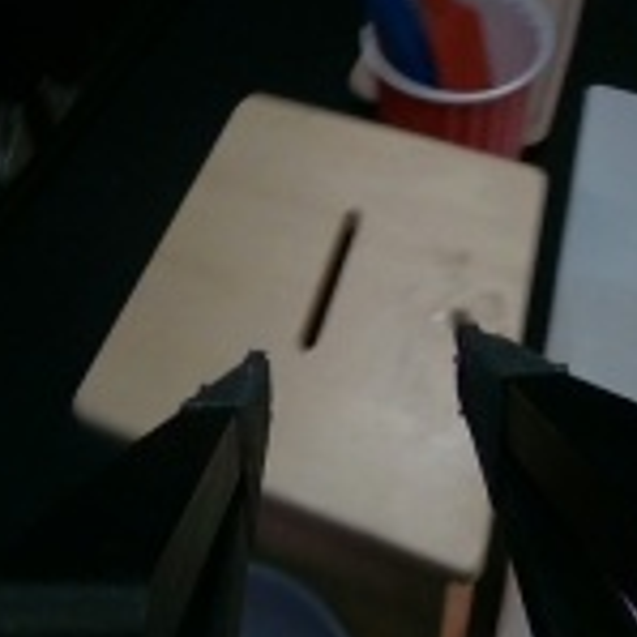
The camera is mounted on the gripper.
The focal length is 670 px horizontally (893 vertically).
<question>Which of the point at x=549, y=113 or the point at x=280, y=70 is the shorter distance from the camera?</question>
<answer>point at x=549, y=113</answer>
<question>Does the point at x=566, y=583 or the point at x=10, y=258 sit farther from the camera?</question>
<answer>point at x=10, y=258</answer>
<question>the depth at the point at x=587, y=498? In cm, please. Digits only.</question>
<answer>8.6</answer>
